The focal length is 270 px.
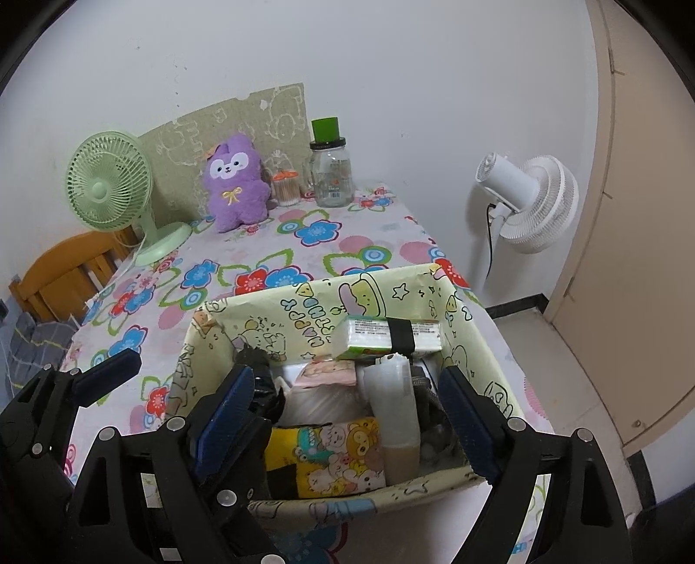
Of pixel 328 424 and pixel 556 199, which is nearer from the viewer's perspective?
pixel 328 424

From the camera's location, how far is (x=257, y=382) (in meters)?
0.180

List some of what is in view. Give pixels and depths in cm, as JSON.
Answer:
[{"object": "cartoon-print storage box", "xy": [468, 349], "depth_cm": 14.8}, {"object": "white fan", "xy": [530, 202], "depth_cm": 51.7}, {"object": "purple plush toy", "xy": [237, 185], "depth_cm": 48.4}, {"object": "yellow bear-print pack", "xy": [330, 451], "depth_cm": 13.9}, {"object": "translucent roll", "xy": [393, 404], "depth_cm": 15.7}, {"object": "small toothpick jar", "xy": [287, 189], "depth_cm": 54.8}]

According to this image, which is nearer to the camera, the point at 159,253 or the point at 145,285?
the point at 145,285

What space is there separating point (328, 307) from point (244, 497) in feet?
0.498

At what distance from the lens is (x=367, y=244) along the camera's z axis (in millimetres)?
411

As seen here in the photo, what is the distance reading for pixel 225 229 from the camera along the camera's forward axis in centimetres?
51.5

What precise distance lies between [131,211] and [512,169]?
84.5 cm

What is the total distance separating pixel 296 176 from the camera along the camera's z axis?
1.649 ft

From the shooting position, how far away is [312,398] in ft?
0.566

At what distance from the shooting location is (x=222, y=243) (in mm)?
483

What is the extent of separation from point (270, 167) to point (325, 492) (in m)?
0.651

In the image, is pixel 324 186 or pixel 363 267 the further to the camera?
pixel 324 186

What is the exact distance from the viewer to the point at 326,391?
17.5 centimetres

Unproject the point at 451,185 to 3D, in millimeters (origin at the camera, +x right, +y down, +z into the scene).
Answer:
(304, -324, 679)

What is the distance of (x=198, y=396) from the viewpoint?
153 mm

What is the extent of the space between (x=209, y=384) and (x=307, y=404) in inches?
2.94

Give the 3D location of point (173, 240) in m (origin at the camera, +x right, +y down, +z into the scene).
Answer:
(-0.390, -0.130, 0.509)
